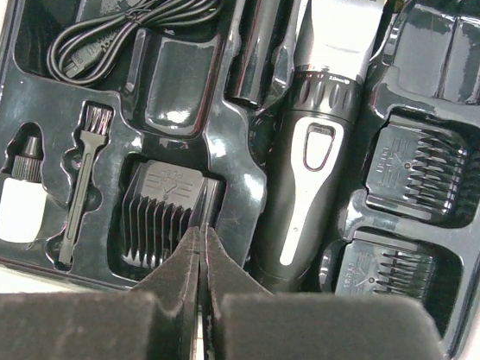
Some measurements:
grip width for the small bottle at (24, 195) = 22 mm.
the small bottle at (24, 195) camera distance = 169 mm.
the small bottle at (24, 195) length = 54 mm.
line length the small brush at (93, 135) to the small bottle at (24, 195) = 46 mm.
